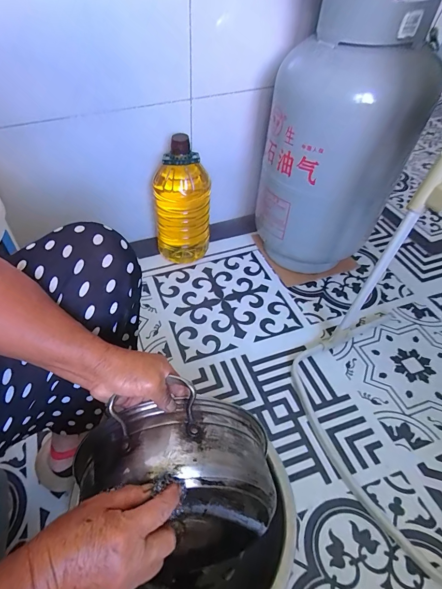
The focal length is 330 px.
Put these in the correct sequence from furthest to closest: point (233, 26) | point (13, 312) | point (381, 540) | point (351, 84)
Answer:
point (233, 26) → point (351, 84) → point (381, 540) → point (13, 312)

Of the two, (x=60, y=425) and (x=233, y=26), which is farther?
(x=233, y=26)

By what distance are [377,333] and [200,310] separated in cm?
43.7

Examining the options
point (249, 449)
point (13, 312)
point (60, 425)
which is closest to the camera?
point (13, 312)

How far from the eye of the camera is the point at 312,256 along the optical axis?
0.88 meters

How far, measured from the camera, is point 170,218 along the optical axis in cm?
89.2

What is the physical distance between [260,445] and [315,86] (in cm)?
66.4

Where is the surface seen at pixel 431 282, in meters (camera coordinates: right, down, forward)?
(0.559, -0.031, 0.958)

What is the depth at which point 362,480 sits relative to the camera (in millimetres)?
629

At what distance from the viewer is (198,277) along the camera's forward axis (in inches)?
37.42

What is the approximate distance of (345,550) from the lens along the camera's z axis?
1.854ft

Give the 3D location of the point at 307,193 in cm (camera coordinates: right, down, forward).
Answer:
(18.1, -21.9, 73.7)

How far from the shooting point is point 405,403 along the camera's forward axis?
0.73 meters

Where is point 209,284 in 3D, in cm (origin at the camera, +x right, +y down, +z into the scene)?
(-4.1, -2.7, 93.0)

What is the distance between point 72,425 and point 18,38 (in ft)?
2.51

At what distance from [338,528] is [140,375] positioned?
483mm

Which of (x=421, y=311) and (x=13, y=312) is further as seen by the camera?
(x=421, y=311)

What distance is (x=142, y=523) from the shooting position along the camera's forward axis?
27.2 cm

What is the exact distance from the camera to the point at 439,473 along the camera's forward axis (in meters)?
0.65

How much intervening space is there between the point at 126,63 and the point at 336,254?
0.65 meters

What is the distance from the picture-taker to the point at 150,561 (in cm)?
26.9

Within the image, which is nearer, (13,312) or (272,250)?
(13,312)

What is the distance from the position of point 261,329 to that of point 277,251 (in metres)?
0.22
